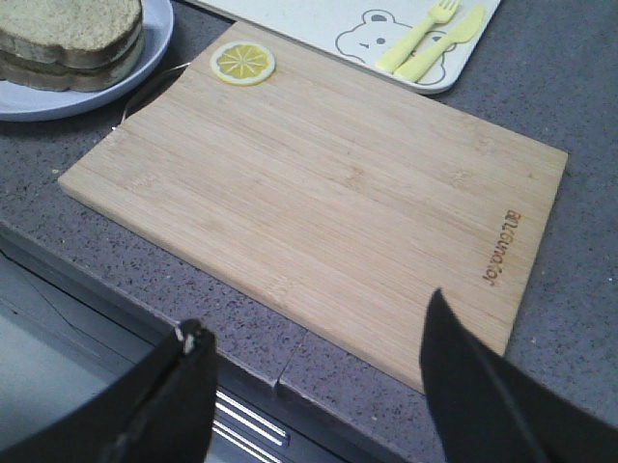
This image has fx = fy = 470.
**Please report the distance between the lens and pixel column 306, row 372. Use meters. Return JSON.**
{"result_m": 0.300}

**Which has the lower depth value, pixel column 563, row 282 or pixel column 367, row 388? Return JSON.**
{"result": "pixel column 367, row 388"}

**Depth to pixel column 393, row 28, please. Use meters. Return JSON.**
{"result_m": 0.500}

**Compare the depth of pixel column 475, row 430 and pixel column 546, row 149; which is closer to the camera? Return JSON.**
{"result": "pixel column 475, row 430"}

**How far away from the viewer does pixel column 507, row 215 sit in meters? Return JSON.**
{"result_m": 0.358}

